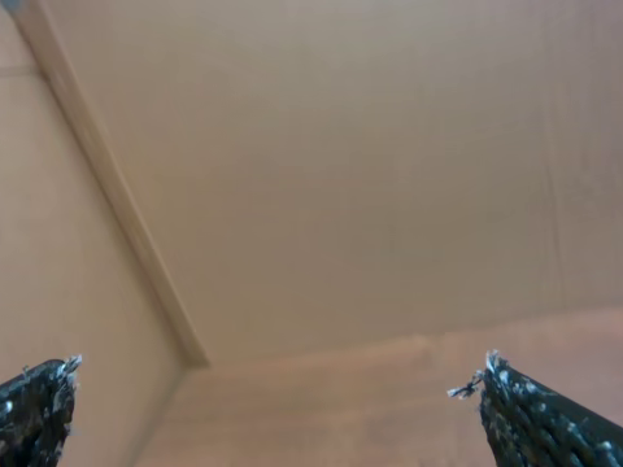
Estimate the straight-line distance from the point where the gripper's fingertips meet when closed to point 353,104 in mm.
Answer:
580

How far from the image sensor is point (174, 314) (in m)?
0.851

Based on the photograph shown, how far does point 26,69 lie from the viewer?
0.678m

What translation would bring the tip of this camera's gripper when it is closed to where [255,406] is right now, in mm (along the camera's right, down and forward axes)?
(-90, 264, 623)

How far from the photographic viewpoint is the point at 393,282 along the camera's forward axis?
2.412ft

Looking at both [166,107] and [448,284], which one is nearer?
[166,107]

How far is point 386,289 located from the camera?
74.5 centimetres

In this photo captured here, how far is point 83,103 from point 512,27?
66.3 cm

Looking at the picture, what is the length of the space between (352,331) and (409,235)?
21.9 cm

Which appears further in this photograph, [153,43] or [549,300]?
[549,300]

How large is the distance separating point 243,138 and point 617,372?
0.612 metres

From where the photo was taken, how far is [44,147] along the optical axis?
68.1cm

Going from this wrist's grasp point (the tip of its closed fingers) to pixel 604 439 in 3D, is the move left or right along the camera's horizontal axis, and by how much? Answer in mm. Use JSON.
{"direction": "right", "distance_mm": 52}

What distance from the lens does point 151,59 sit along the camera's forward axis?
0.645m

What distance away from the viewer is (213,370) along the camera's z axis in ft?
2.783

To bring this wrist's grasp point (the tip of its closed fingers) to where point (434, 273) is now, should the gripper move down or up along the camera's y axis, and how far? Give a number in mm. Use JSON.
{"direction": "down", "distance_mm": 32}

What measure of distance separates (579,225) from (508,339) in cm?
20.1

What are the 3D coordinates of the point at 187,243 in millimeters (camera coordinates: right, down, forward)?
(-232, 18, 774)

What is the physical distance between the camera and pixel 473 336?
0.707m

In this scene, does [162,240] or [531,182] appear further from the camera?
[162,240]

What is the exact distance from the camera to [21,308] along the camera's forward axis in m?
0.581

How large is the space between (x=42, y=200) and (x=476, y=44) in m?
0.689

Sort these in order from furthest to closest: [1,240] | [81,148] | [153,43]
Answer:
[81,148] → [153,43] → [1,240]

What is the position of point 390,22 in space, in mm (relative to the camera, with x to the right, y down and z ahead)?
(105, -284, 575)

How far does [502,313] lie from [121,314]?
0.679 m

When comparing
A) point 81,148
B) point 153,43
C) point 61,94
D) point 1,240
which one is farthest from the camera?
point 81,148

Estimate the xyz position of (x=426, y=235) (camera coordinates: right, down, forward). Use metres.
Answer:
(0.183, 0.003, 0.692)
